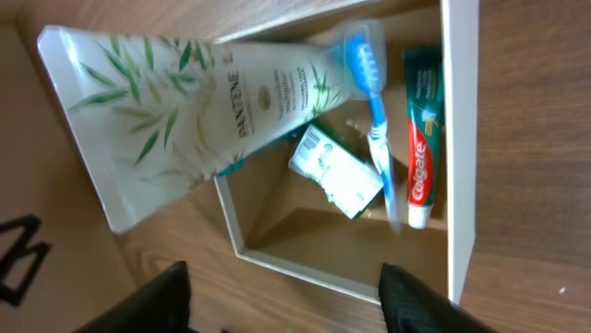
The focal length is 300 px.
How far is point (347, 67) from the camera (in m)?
0.212
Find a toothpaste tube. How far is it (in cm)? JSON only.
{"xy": [423, 70], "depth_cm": 21.9}
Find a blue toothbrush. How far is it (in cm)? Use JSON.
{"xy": [360, 56], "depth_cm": 20.2}
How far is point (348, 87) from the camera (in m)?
0.227
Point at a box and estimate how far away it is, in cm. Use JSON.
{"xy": [294, 235], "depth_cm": 29.9}
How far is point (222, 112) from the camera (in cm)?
14.0
